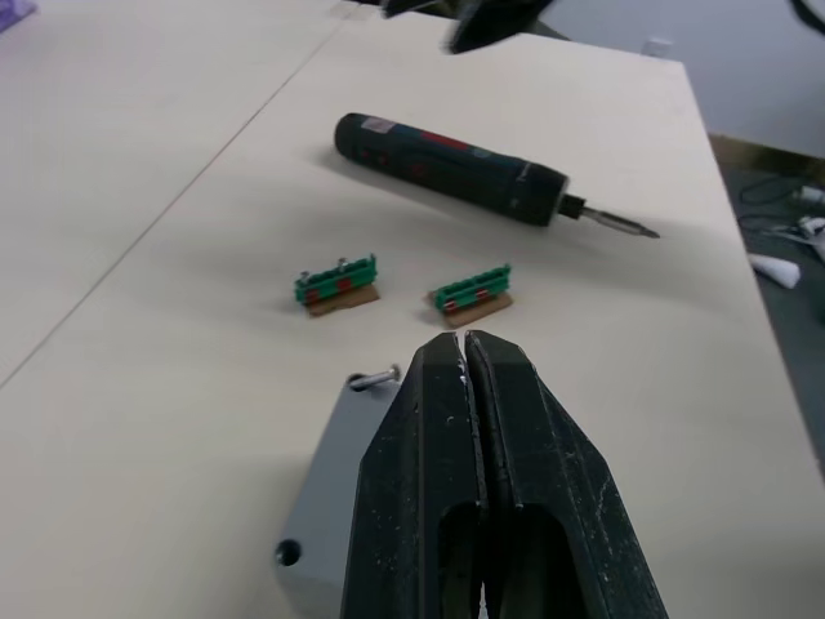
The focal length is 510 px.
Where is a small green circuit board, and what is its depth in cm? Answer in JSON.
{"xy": [465, 293], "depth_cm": 29.0}
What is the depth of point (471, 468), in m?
0.06
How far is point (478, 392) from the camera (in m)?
0.07
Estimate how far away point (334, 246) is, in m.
0.32
